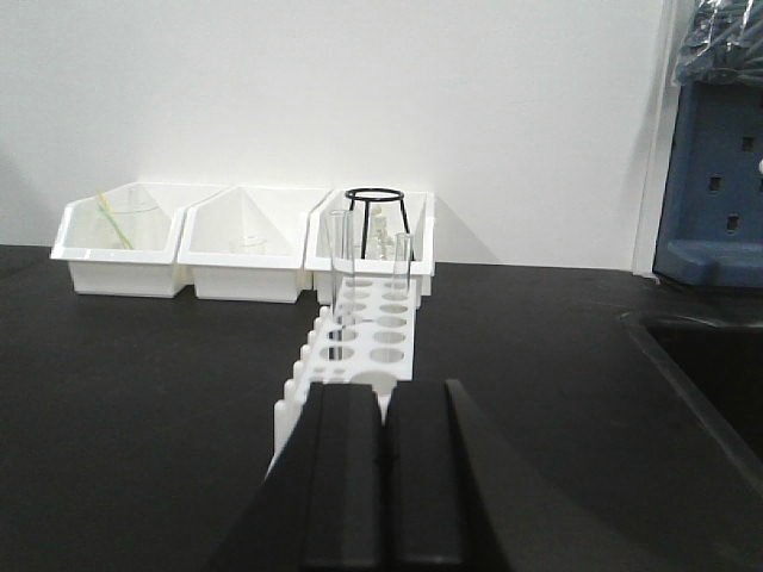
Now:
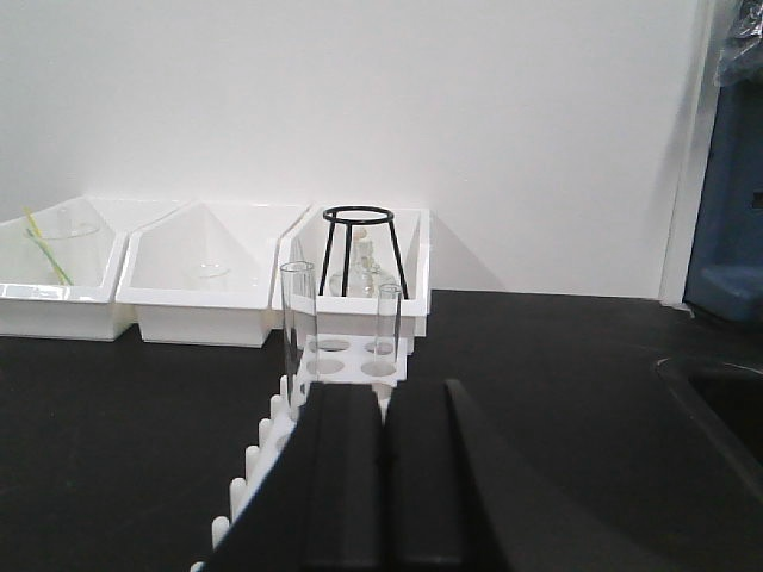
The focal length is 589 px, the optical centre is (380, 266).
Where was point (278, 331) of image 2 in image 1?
[307, 291]
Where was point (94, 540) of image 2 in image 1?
[187, 419]
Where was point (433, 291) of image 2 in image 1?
[437, 263]
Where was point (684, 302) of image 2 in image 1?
[653, 272]
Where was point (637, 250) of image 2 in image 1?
[612, 228]
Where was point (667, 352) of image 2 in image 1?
[631, 308]
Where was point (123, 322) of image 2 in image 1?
[179, 283]
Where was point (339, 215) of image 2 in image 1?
[358, 194]
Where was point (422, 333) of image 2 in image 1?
[428, 291]
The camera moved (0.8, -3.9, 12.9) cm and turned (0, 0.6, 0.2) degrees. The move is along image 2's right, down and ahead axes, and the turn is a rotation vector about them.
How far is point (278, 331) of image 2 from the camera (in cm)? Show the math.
Same point in image 1: (307, 291)
Lens distortion: small
With the camera's turn undone = (307, 291) rotated by (0, -0.6, -0.2) degrees = (301, 291)
Disparity in y = 291 - 331 = -40 px
Pixels from centre = 291 - 266 = 25 px
Depth = (focal length * move down - pixels from centre * move ahead) / disparity = (589 * (-3.9) - 25 * 12.9) / (-40) = (-2297.1 - 322.5) / (-40) = -2619.6 / (-40) = 65.5 cm
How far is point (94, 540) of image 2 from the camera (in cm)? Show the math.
Same point in image 1: (187, 419)
Lens distortion: small
With the camera's turn undone = (187, 419) rotated by (0, -0.6, -0.2) degrees = (181, 420)
Disparity in y = 420 - 540 = -120 px
Pixels from centre = 420 - 266 = 154 px
Depth = (focal length * move down - pixels from centre * move ahead) / disparity = (589 * (-3.9) - 154 * 12.9) / (-120) = (-2297.1 - 1986.6) / (-120) = -4283.7 / (-120) = 35.7 cm
